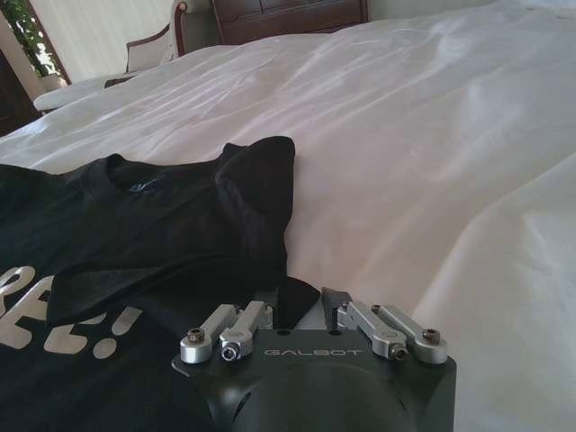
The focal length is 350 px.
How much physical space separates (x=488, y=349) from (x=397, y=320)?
0.179 feet

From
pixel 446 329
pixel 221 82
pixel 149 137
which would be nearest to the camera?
pixel 446 329

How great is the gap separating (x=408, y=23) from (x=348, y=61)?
42.2 cm

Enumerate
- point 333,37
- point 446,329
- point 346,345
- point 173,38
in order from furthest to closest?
point 173,38
point 333,37
point 446,329
point 346,345

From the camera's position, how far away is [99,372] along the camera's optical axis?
198 millimetres

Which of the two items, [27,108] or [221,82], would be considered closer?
[221,82]

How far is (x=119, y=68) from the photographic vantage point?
364.9 centimetres

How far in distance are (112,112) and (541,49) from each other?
2.581 feet

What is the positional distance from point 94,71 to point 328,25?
2.635 meters

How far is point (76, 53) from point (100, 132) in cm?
390.8

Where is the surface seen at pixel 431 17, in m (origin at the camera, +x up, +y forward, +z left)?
(0.609, 1.056, -0.445)

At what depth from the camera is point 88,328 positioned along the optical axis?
0.226 metres

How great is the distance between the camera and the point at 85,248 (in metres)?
0.291

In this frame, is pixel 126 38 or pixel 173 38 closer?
pixel 173 38

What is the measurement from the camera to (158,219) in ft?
1.022

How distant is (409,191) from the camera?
287 mm

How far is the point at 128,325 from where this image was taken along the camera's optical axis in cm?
22.3

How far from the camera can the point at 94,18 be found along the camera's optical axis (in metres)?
3.402

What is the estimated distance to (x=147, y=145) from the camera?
485 mm

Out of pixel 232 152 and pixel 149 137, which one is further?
pixel 149 137

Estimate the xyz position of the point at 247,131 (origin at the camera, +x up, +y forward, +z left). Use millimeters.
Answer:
(113, 461, 47)

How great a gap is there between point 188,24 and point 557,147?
2.860m

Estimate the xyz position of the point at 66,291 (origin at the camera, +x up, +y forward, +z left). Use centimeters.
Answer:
(-5.0, 24.2, 15.1)
